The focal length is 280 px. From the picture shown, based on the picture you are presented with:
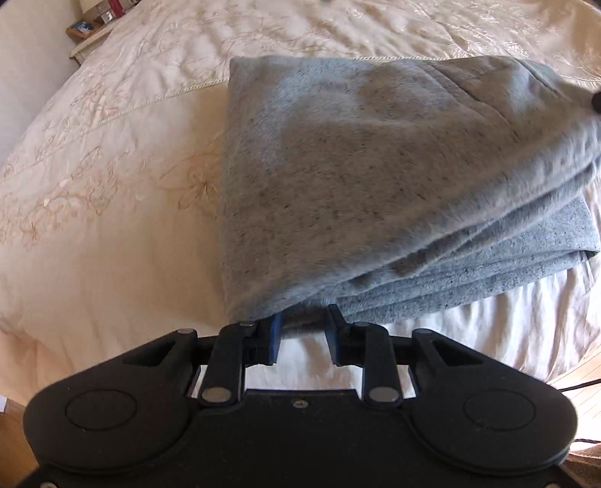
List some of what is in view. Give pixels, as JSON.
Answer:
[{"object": "pants", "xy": [375, 187]}]

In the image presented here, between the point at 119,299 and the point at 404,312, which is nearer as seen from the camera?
the point at 404,312

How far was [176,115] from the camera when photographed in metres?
0.285

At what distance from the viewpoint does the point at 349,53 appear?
0.294 meters

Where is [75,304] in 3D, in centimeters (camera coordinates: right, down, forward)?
(-19.7, 5.2, 18.7)

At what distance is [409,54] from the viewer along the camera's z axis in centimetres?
28.5

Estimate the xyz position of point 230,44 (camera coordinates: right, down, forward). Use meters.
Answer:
(-0.105, -0.299, 0.340)

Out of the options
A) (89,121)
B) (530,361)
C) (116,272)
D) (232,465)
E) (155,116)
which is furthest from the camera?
(89,121)

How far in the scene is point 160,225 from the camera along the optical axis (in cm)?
21.4

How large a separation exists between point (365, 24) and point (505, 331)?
0.430 metres

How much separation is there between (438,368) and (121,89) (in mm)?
518

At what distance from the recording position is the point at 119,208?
0.749 feet

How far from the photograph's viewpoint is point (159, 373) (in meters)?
0.062

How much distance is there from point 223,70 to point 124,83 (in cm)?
20.5

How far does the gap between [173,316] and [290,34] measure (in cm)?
39.1

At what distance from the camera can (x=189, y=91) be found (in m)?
0.300

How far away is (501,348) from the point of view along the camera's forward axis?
0.151 metres

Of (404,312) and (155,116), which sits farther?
(155,116)
